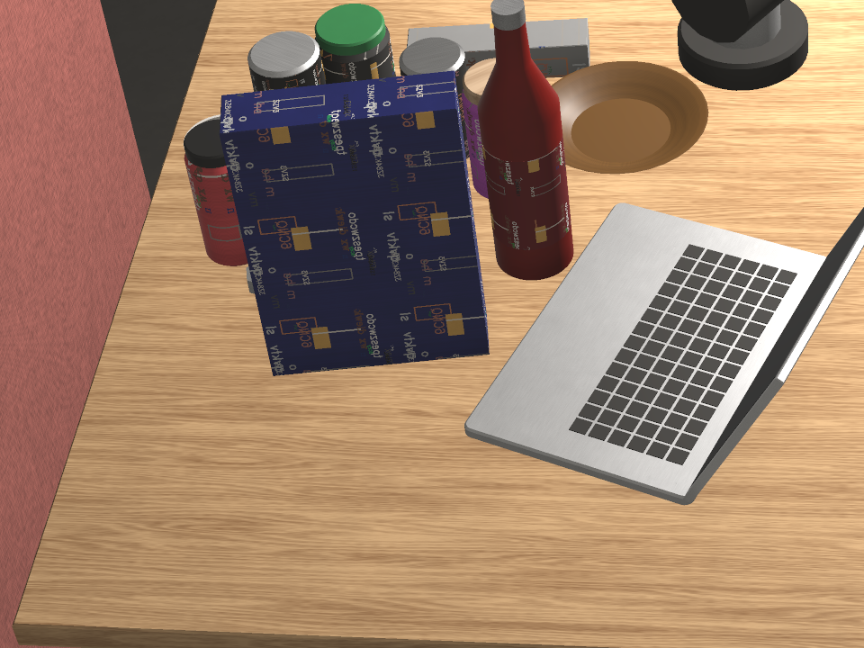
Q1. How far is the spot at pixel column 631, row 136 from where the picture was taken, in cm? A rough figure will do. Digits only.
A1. 246

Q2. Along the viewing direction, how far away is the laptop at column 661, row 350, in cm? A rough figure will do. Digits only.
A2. 223

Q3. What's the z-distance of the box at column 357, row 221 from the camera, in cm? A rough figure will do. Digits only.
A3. 215

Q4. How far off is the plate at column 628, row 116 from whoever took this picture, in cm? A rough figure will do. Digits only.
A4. 249

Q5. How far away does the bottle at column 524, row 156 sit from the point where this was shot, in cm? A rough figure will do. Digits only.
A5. 222

